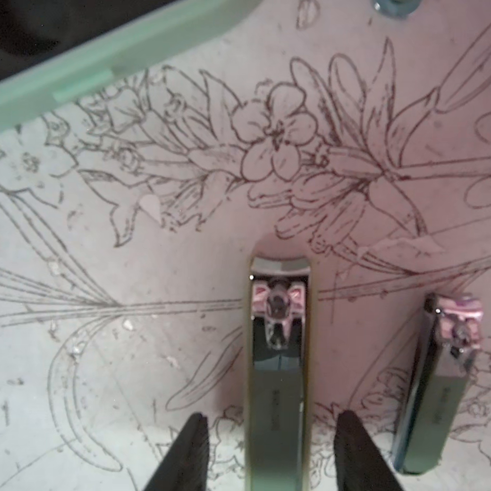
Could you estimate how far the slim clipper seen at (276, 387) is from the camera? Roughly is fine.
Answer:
4 in
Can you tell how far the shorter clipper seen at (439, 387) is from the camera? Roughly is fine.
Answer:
4 in
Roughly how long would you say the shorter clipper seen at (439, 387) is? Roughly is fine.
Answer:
2 in
